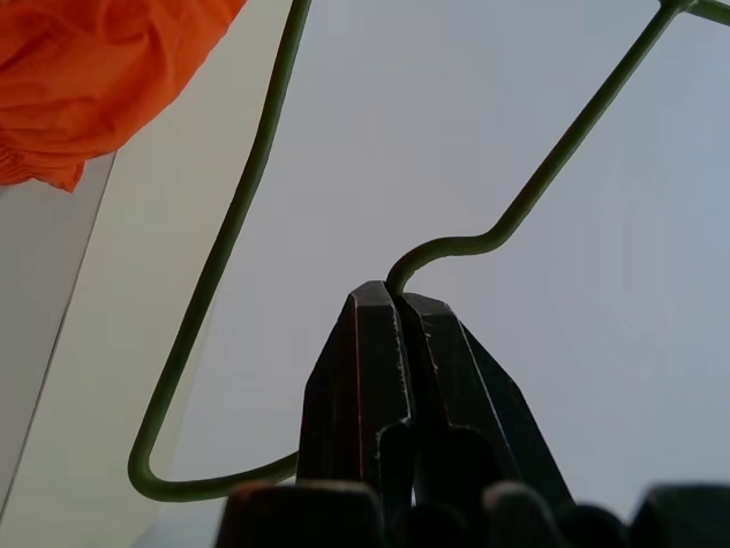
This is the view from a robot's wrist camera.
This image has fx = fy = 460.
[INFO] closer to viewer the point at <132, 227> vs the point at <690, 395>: the point at <132, 227>
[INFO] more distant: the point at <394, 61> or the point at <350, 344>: the point at <394, 61>
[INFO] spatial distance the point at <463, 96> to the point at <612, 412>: 473 millimetres
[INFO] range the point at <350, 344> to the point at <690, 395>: 725 millimetres
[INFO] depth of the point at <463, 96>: 605 millimetres
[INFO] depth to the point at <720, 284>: 605 millimetres
